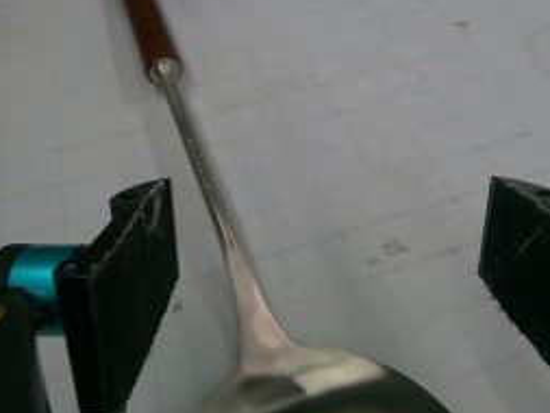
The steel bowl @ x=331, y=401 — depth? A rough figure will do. About 137 mm.
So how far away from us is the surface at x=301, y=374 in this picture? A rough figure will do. About 143 mm.
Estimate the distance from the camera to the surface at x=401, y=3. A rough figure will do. About 259 mm.
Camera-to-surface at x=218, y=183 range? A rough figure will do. About 189 mm.
